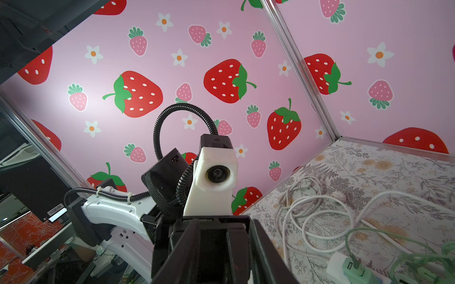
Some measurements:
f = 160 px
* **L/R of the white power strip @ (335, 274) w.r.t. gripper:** right
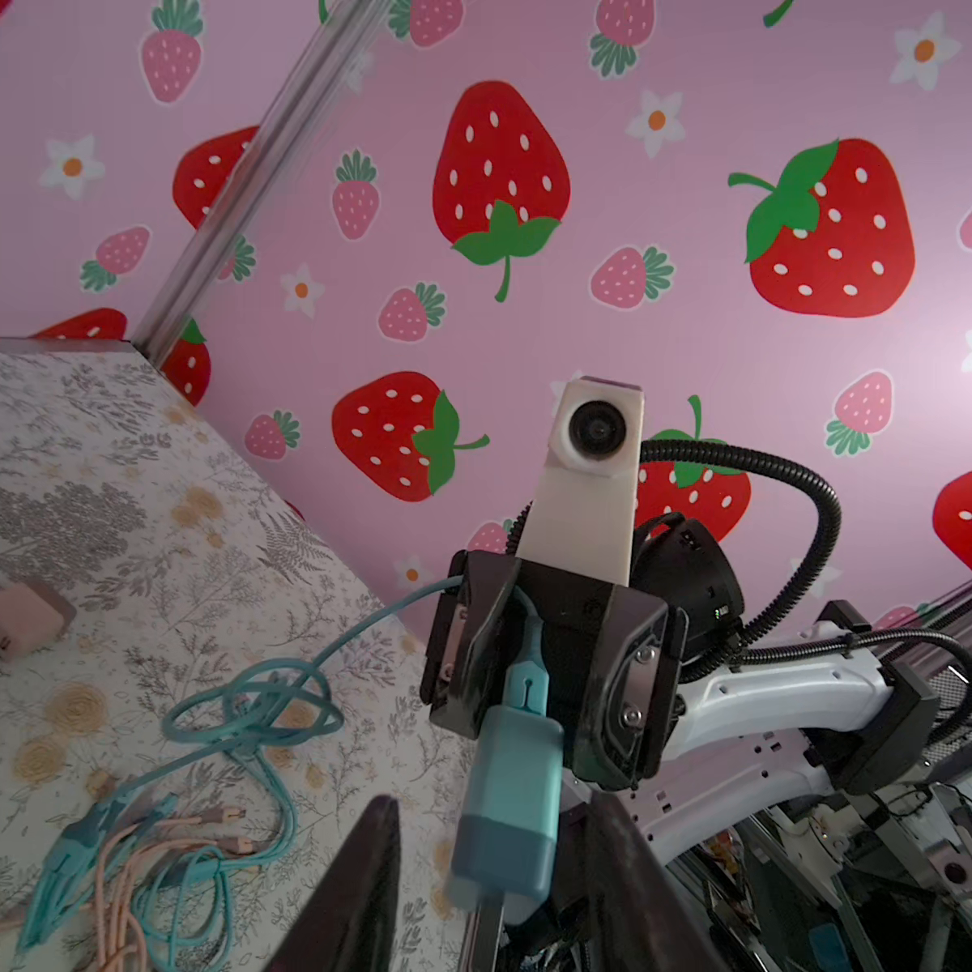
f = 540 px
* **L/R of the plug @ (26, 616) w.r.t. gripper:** left
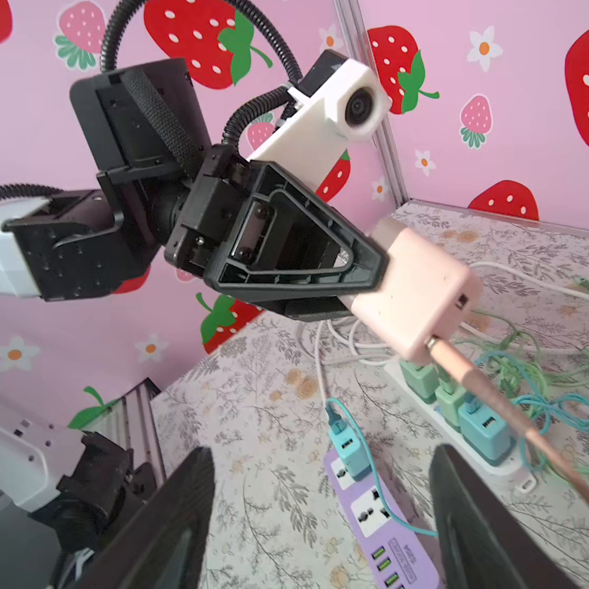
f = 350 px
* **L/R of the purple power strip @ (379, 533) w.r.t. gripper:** right
